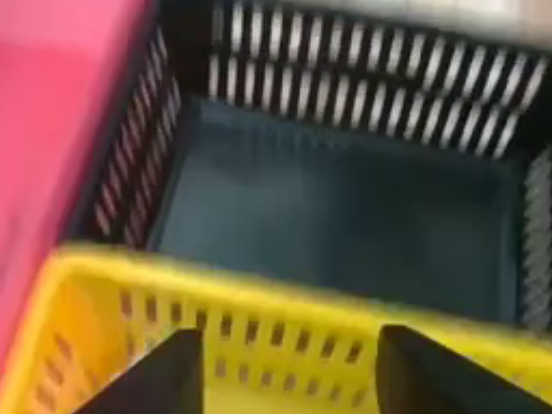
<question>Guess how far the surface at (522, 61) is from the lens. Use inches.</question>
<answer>9.4 inches.</answer>
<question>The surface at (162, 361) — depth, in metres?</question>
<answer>0.089 metres.</answer>
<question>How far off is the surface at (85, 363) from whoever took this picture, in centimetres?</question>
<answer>19.1 centimetres.</answer>
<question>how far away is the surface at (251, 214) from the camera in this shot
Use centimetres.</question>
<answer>25.2 centimetres.</answer>
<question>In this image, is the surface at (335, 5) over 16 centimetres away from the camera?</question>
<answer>Yep.</answer>
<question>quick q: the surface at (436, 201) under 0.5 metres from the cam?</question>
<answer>Yep.</answer>
